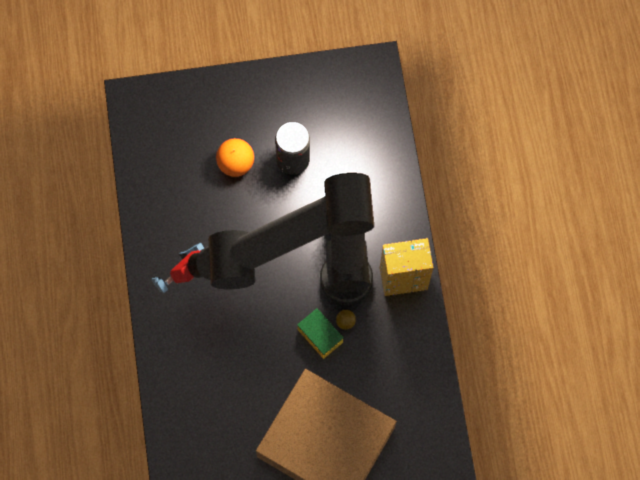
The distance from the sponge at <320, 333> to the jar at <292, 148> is 0.4 m.
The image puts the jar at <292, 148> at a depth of 3.2 m.
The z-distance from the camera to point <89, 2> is 4.2 m.
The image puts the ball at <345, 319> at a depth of 3.2 m.
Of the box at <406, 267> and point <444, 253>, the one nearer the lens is the box at <406, 267>.
